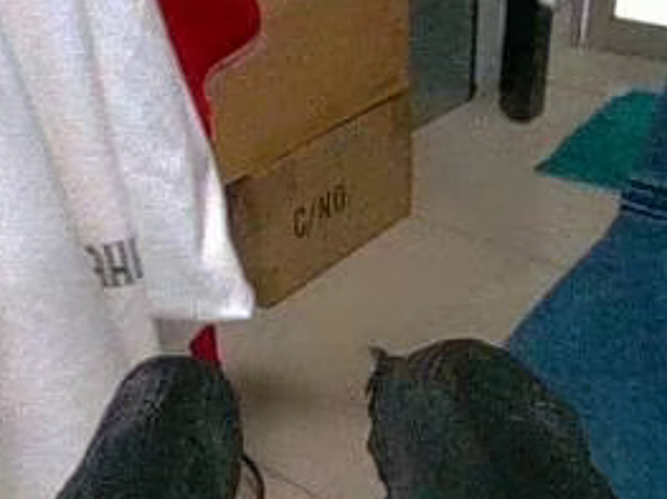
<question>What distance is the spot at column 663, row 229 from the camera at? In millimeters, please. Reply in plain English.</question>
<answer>The camera sees the spot at column 663, row 229 at a depth of 389 mm.</answer>
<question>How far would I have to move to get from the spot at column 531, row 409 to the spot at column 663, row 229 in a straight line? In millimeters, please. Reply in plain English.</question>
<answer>The distance of the spot at column 531, row 409 from the spot at column 663, row 229 is about 320 mm.</answer>
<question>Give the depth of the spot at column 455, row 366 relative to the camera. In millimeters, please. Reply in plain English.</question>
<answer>The spot at column 455, row 366 is at a depth of 95 mm.</answer>
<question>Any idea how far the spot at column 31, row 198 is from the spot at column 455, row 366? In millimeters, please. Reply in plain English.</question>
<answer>Between the spot at column 31, row 198 and the spot at column 455, row 366, the distance is 227 mm.</answer>
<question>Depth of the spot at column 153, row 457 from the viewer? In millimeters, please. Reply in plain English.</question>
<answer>The distance between the lens and the spot at column 153, row 457 is 76 mm.</answer>
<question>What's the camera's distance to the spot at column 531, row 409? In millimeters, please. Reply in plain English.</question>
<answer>Relative to the camera, the spot at column 531, row 409 sits at a depth of 86 mm.</answer>
